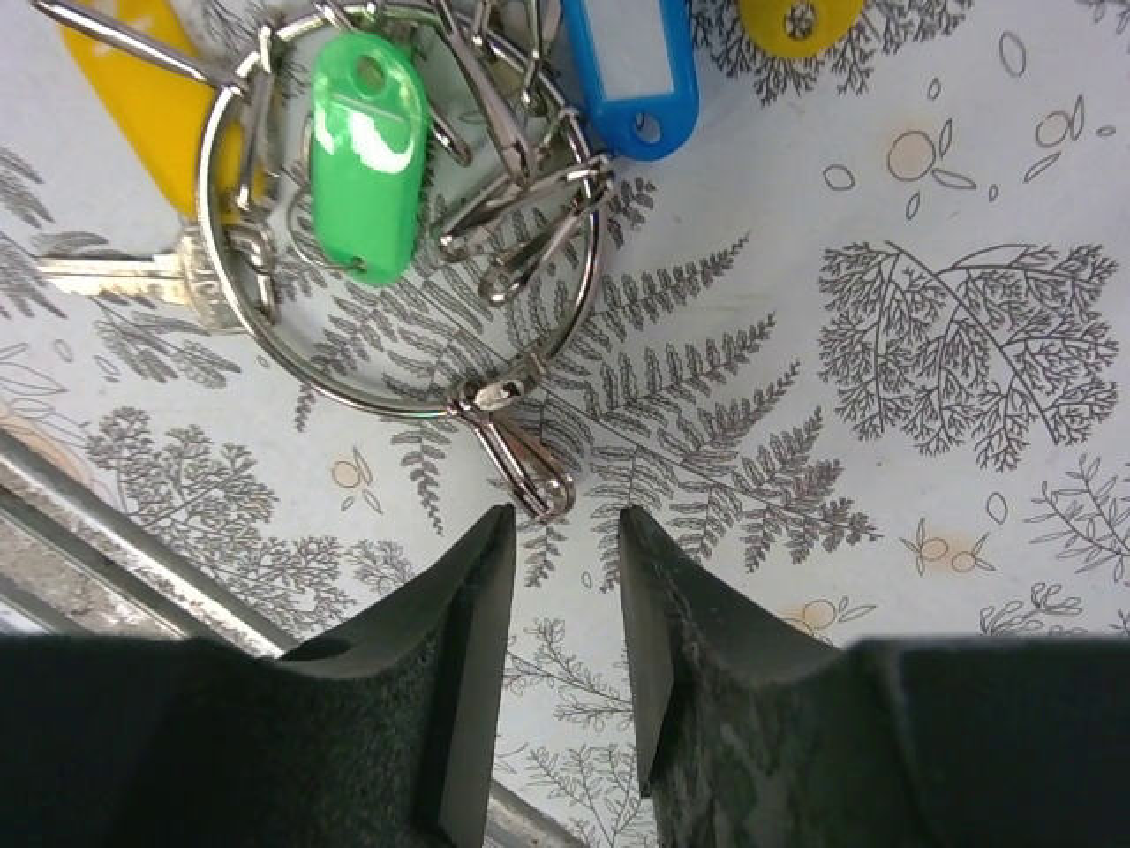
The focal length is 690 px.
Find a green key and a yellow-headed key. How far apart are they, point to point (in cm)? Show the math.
Green key: pixel (371, 98), depth ≈ 12.2 cm
Yellow-headed key: pixel (159, 106), depth ≈ 13.4 cm
Gap in the image plane ≈ 4.5 cm
Depth gap = 13.4 - 12.2 = 1.2 cm
Straight-line distance = √(gap in the image plane² + depth gap²) = √(4.5² + 1.2²) = 4.7 cm
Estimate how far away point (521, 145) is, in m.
0.128
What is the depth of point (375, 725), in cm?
5.0
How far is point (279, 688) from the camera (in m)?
0.038
